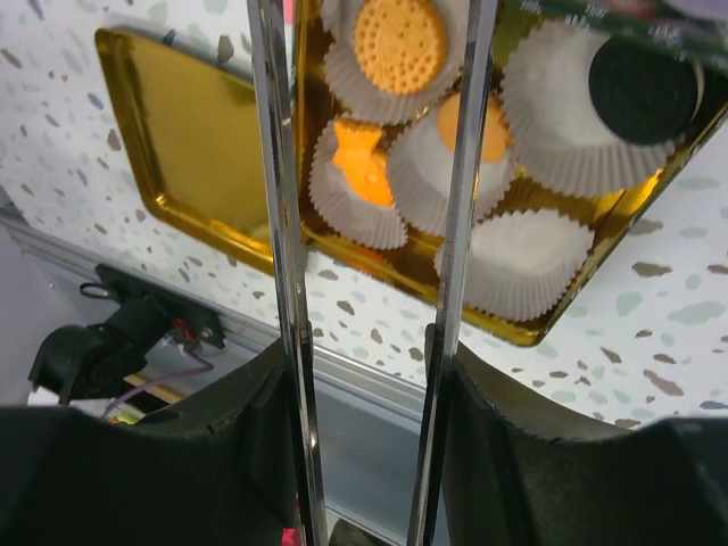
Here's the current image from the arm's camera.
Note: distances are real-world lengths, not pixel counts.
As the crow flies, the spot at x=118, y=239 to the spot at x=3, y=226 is 11 in.
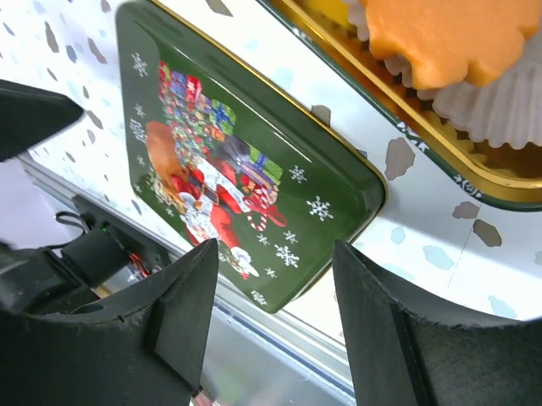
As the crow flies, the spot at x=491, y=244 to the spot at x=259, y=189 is 4 in.
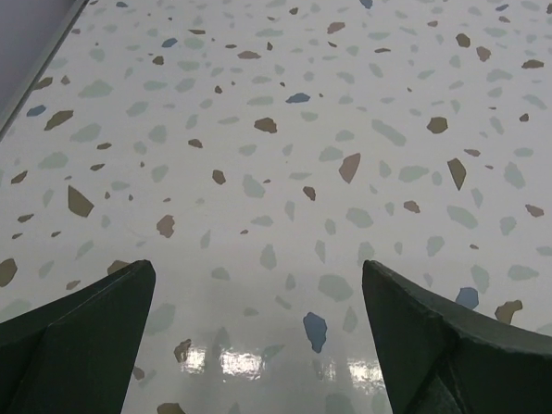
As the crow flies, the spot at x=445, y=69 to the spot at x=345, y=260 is 8 in.
